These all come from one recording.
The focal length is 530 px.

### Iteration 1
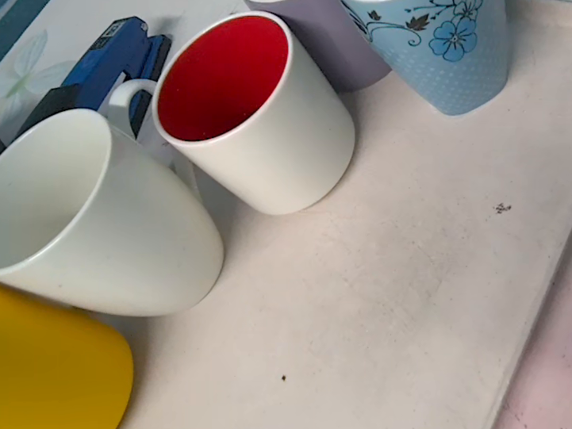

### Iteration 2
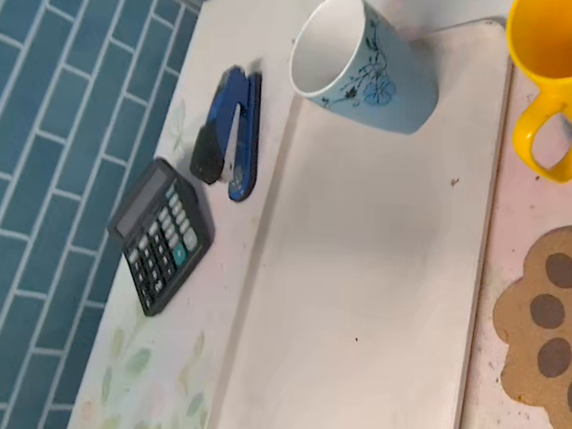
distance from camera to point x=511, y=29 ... 270 millimeters.
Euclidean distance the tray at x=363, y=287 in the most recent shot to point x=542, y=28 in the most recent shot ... 247 millimeters.
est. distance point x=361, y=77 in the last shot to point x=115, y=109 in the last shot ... 587 millimeters.
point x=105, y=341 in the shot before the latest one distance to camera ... 336 millimeters.
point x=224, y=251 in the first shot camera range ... 363 millimeters.
